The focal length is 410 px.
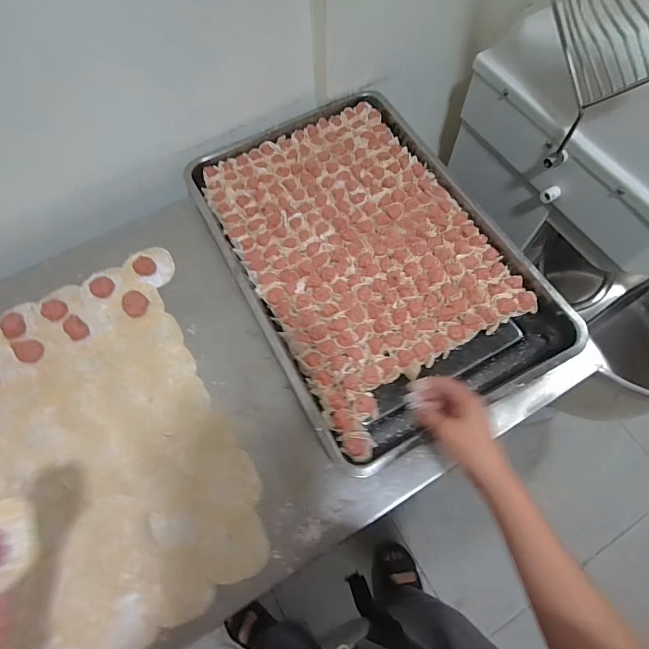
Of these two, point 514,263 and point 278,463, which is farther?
point 514,263

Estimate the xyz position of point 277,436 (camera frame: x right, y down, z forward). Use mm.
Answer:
(-64, 153, 551)

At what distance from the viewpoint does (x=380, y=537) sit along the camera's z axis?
1218 millimetres

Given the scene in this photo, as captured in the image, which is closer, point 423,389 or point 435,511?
point 423,389

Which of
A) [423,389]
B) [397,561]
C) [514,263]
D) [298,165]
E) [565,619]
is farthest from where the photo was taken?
[397,561]

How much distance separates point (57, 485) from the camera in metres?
0.54

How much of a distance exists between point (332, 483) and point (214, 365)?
9.14 inches

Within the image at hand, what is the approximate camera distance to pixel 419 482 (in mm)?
530

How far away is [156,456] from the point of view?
0.55 m

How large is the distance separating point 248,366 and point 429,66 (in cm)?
67.0

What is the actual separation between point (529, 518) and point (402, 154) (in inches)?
22.80

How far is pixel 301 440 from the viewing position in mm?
548

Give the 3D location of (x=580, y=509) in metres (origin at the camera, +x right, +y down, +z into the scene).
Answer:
(0.787, 0.567, 1.246)

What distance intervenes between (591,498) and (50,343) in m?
1.48

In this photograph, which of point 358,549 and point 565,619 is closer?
point 565,619

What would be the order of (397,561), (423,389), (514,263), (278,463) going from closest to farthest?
(423,389) < (278,463) < (514,263) < (397,561)

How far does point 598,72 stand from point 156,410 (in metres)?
0.77

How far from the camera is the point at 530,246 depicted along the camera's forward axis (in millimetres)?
845

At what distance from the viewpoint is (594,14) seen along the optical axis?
20.84 inches

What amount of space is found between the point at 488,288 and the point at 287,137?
437 millimetres

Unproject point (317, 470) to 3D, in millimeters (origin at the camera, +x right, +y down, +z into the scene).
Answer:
(-9, 193, 536)

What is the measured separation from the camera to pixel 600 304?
1021 millimetres

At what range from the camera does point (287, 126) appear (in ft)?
2.41
